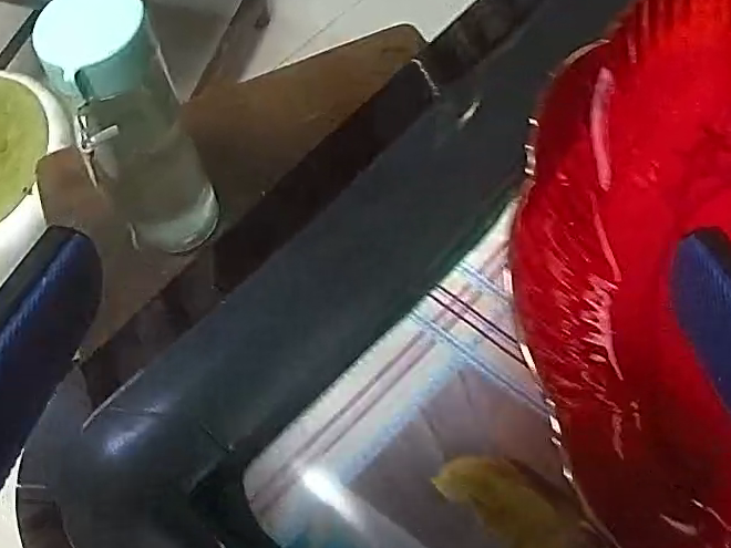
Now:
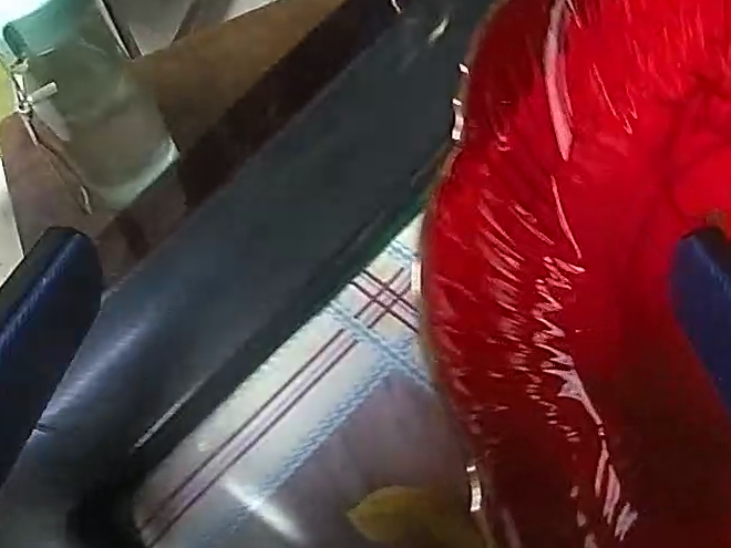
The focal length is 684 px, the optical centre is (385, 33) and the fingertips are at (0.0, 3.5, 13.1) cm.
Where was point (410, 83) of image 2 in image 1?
[441, 161]
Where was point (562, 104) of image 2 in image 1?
[604, 151]
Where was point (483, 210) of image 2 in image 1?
[547, 230]
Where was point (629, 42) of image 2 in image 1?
[654, 103]
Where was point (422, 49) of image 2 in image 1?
[452, 130]
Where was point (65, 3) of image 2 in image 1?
[133, 53]
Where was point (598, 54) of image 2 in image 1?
[630, 113]
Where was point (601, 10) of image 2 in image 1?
[632, 78]
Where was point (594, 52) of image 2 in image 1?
[627, 111]
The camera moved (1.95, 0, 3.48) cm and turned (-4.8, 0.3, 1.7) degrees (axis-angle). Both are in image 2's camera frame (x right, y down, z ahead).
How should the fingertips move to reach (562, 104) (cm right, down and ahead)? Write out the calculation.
Same point in image 1: (604, 151)
Lens distortion: too large to triangulate
Depth ~ 15.4 cm
Right of the camera = (x - centre x) * depth / focal length = (562 - 385) * 15.4 / 684 = 4.0 cm
Down from the camera = (y - centre y) * depth / focal length = (104 - 33) * 15.4 / 684 = 1.6 cm
From the fingertips = (right, down, depth) - fingertips = (4.0, 1.6, 15.4) - (0.0, 3.5, 13.1) = (4.0, -1.9, 2.3) cm
Between the fingers? no
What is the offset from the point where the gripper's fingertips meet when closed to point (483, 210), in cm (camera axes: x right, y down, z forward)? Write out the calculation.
Same point in image 1: (547, 230)
Lens distortion: too large to triangulate
Depth ~ 12.3 cm
Right of the camera = (x - centre x) * depth / focal length = (483 - 385) * 12.3 / 684 = 1.8 cm
Down from the camera = (y - centre y) * depth / focal length = (210 - 33) * 12.3 / 684 = 3.2 cm
From the fingertips = (right, down, depth) - fingertips = (1.8, 3.2, 12.3) - (0.0, 3.5, 13.1) = (1.8, -0.3, -0.8) cm
Between the fingers? yes
